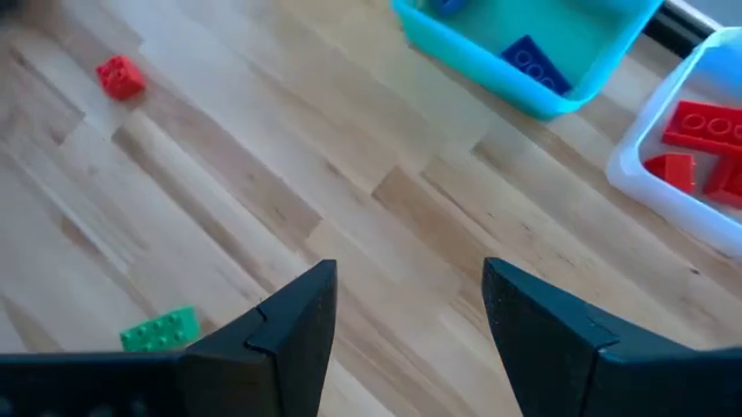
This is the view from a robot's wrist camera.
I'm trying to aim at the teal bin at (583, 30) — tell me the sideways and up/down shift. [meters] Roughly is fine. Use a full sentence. Move the gripper 0.18 metres to the right and 0.09 metres up.
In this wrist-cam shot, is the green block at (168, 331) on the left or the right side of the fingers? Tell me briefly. The answer is left.
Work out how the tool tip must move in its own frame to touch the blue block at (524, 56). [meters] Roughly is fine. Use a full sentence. Go 0.12 metres to the right, 0.07 metres up and 0.26 metres forward.
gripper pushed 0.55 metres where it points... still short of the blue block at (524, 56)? no
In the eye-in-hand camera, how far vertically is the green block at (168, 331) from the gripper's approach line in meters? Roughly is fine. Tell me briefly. That's 0.17 metres down, gripper frame.
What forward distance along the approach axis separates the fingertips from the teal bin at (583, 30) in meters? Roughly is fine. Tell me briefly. That'd be 0.29 metres.
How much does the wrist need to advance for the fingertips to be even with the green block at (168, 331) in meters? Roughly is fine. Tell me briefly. 0.18 metres in the pointing direction.
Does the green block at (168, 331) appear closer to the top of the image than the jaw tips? No.
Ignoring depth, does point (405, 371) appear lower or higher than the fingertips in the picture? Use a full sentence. Point (405, 371) is lower in the picture.
